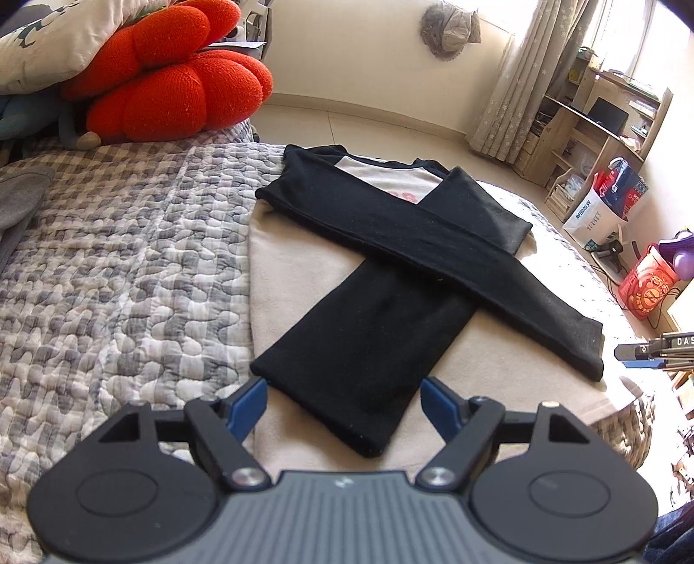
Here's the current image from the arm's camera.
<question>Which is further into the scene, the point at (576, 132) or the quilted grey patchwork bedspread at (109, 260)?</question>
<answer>point at (576, 132)</answer>
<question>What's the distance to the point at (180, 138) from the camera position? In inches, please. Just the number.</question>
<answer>16.0</answer>
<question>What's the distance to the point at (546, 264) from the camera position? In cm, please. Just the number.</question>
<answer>36.6</answer>
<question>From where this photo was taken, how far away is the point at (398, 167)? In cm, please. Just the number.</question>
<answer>43.8</answer>
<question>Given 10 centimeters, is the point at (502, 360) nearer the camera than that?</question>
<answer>no</answer>
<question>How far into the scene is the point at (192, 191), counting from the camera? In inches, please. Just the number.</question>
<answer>12.4</answer>
